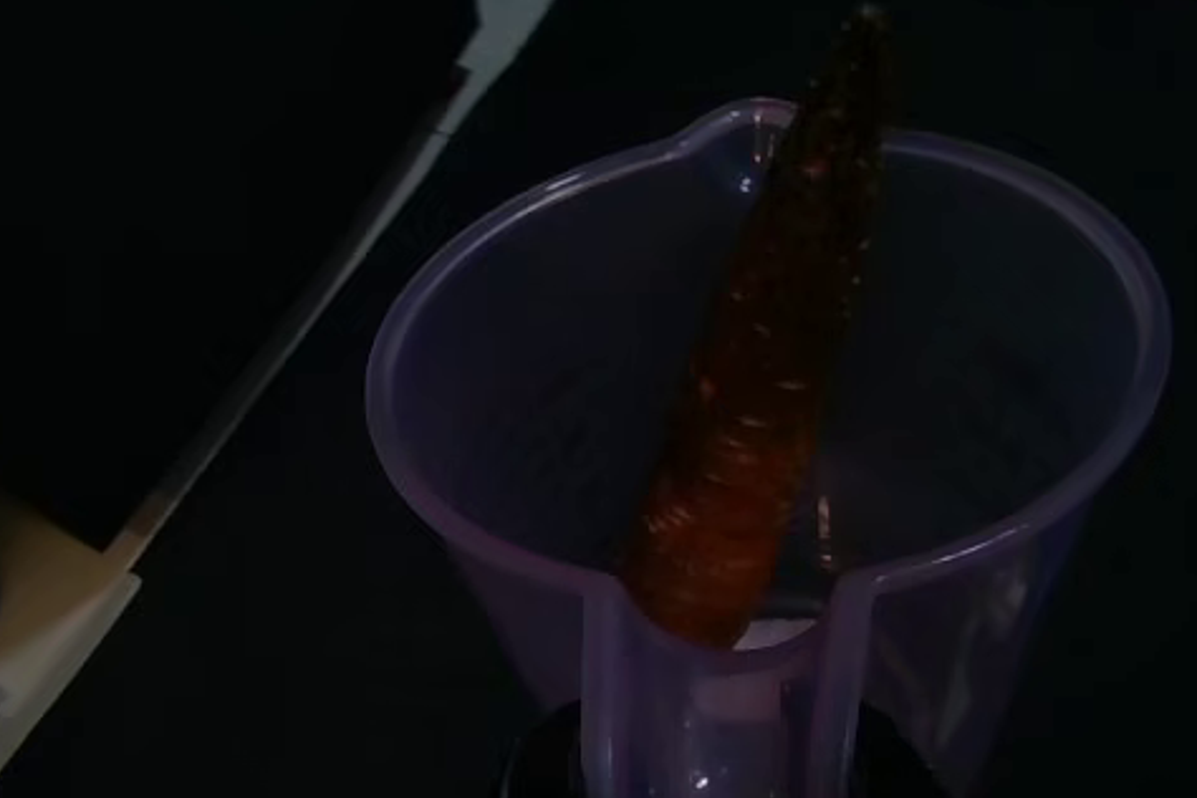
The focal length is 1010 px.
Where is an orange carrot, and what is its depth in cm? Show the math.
Location: (761, 359)
Opposite edges: (713, 302), (840, 344)
Span in pixels = sqrt((840 - 713)**2 + (344 - 302)**2) = 134 px
Physical span ~ 1.5 cm
Distance from the camera = focal length * physical span / span in pixels = 1010 * 1.5 / 134 = 11.3 cm
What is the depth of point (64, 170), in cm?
46.8
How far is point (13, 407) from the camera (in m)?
0.511
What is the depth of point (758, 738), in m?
0.093
